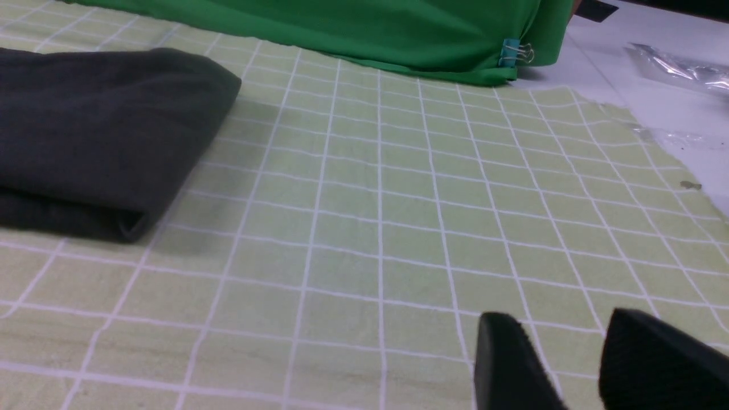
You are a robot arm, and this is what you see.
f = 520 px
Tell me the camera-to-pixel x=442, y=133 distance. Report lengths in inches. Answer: 19.8 inches.
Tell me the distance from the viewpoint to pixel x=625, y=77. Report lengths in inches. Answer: 28.8 inches.
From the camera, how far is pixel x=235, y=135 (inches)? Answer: 17.4 inches.
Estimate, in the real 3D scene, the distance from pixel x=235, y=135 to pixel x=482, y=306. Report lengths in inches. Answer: 10.0 inches.
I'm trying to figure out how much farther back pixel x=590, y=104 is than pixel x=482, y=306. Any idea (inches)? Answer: 11.6 inches.
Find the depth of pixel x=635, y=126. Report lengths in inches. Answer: 23.1 inches.
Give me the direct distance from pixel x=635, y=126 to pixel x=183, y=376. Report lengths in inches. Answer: 21.3 inches.
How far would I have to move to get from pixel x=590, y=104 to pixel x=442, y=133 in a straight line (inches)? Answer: 9.0 inches.
